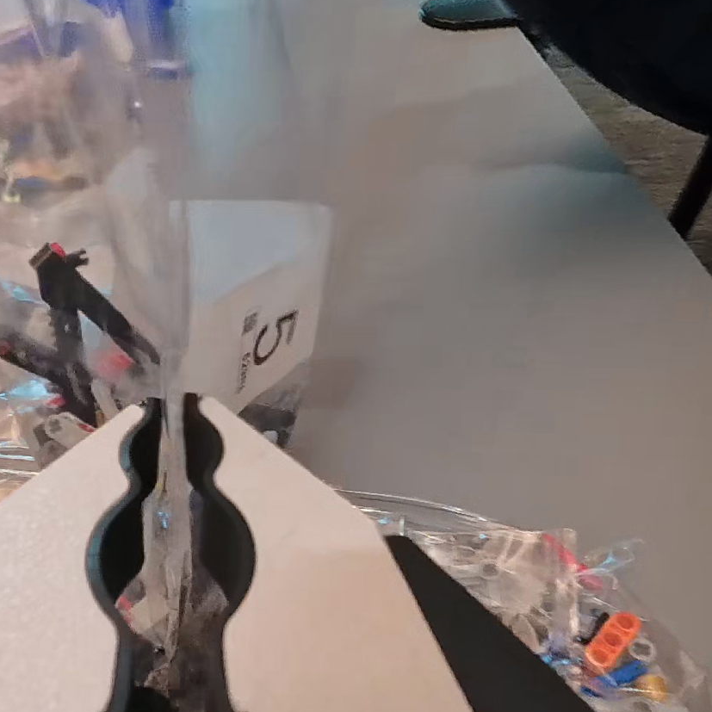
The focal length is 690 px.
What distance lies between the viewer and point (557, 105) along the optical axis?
1.712ft

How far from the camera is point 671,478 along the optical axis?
0.288 meters

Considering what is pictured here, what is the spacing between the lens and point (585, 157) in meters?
0.473

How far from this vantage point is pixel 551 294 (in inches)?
14.51

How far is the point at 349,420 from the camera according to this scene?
29.2cm

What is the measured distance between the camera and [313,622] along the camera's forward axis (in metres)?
0.079

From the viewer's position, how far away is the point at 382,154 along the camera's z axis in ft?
1.519

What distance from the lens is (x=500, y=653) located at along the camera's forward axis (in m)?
0.080
